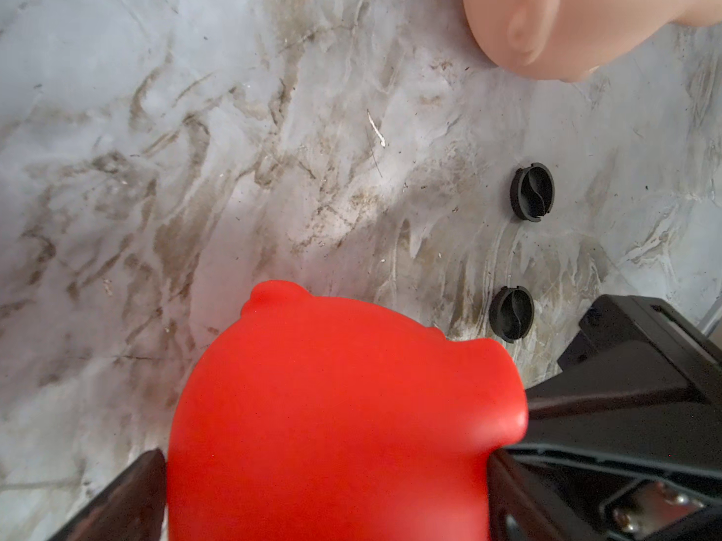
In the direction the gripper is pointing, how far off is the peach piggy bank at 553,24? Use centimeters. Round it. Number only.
11
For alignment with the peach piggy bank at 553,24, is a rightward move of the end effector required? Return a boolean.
true
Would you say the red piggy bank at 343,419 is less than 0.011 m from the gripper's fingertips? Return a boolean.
false
